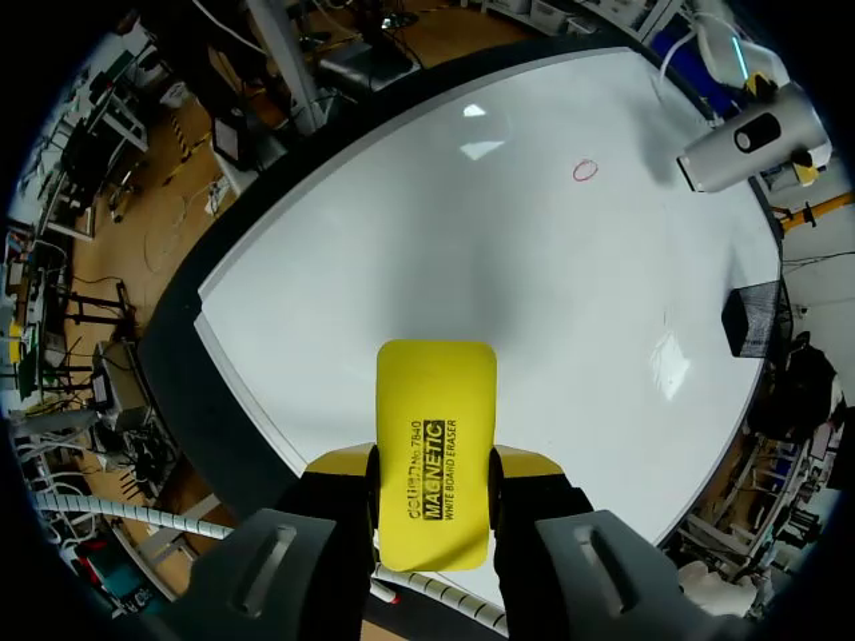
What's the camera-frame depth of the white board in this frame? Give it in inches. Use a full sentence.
The camera is separated from the white board by 8.3 inches.
